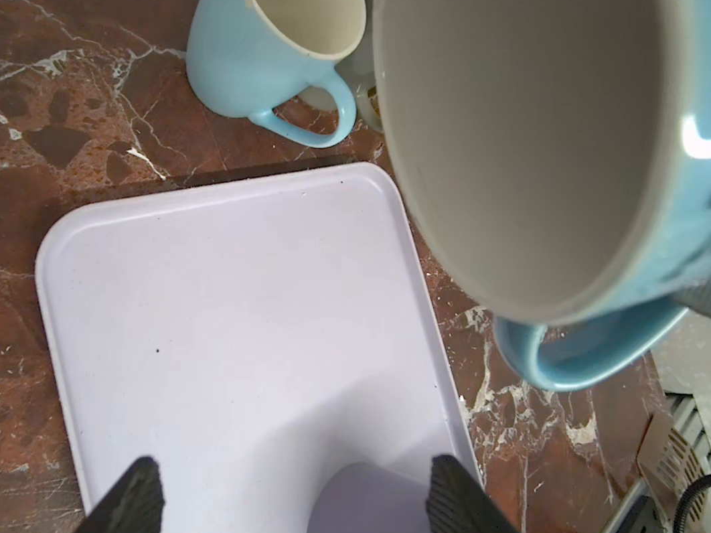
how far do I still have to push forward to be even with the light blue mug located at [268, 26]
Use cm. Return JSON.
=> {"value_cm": 17.4}
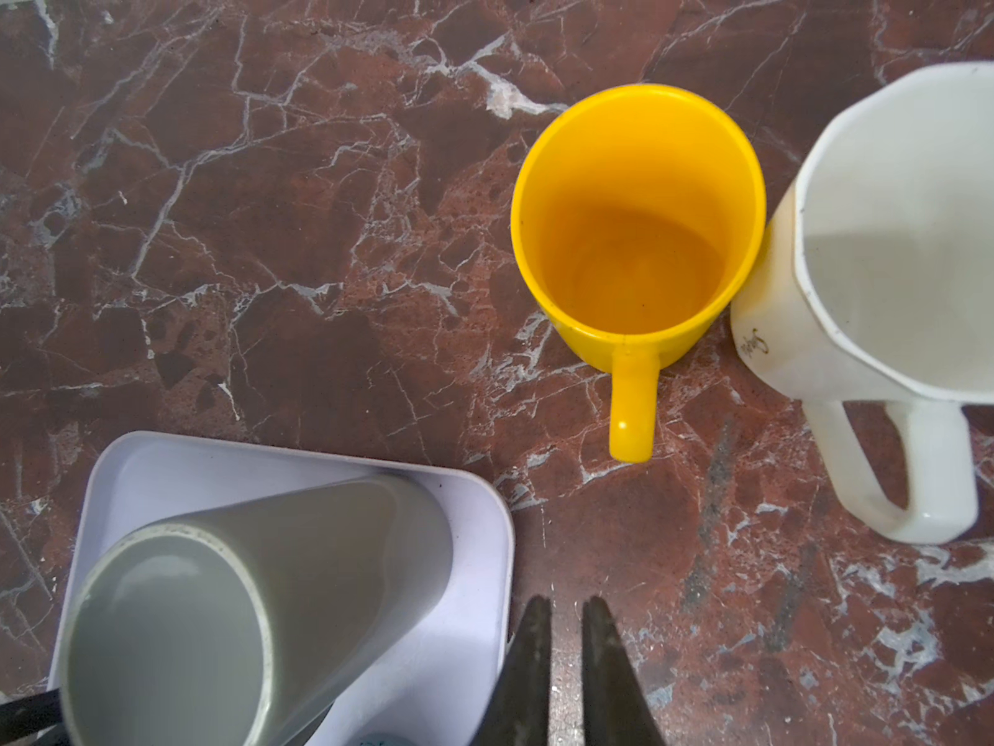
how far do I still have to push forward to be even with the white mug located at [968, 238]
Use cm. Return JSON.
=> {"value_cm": 8.1}
